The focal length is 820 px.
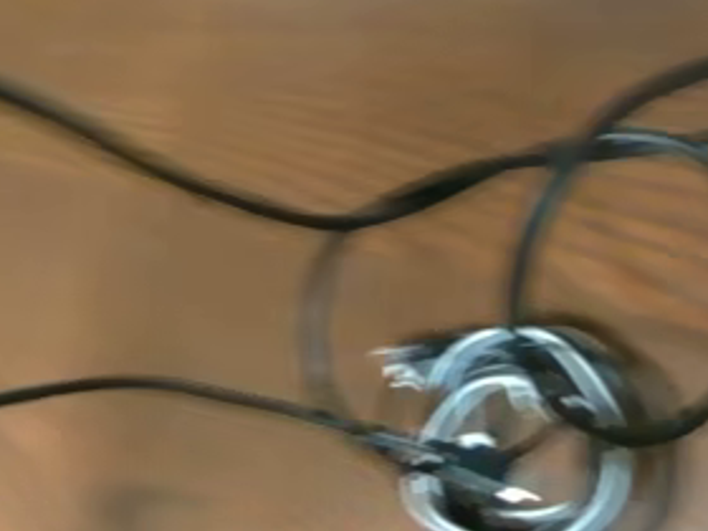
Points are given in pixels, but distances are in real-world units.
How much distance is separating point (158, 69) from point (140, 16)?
7.8 centimetres

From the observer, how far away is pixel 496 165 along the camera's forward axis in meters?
0.449

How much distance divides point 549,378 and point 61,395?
41.8 cm

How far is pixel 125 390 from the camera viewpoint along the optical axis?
596 millimetres

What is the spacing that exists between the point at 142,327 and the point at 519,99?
1.051 ft

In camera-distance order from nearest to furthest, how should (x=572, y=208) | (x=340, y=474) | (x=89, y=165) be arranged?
(x=572, y=208)
(x=340, y=474)
(x=89, y=165)

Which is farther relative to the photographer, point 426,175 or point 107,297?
point 107,297

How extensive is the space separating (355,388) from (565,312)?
0.131 meters

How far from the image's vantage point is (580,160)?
41.8 cm

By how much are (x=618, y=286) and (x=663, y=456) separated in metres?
0.079

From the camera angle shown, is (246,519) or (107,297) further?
(107,297)

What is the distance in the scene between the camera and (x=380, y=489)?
440mm

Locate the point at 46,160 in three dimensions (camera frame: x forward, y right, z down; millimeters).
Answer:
(764, -290, -100)

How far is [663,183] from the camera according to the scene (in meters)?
0.388

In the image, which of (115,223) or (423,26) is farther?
(115,223)

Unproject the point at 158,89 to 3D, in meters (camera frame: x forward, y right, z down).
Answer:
(0.679, -0.164, -0.148)

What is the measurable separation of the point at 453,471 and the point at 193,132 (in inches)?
13.58

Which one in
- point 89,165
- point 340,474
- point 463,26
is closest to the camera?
point 340,474

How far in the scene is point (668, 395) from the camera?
362 mm

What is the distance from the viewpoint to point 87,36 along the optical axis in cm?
78.2

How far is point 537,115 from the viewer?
441mm

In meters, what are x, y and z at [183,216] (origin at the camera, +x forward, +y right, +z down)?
(0.609, -0.127, -0.037)

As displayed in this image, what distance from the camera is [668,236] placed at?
380 mm
